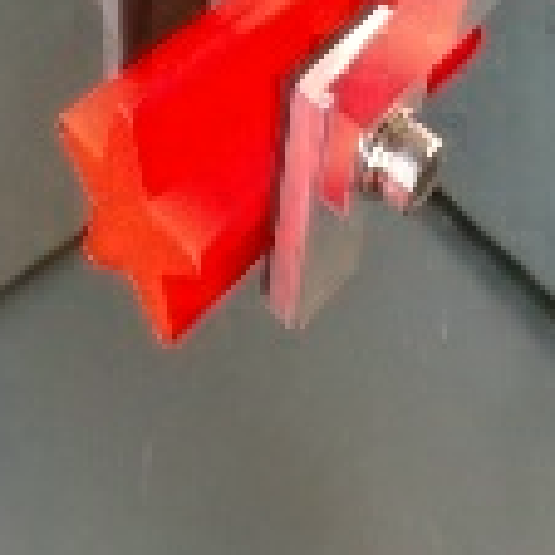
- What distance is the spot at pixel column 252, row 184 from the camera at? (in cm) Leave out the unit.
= 13.2
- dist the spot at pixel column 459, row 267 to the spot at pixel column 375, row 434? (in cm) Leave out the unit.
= 8.4
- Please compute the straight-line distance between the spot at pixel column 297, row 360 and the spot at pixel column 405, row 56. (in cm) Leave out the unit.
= 22.9
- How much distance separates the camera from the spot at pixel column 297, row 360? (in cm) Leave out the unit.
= 34.0
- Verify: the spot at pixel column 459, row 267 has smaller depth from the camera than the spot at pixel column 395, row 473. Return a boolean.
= False
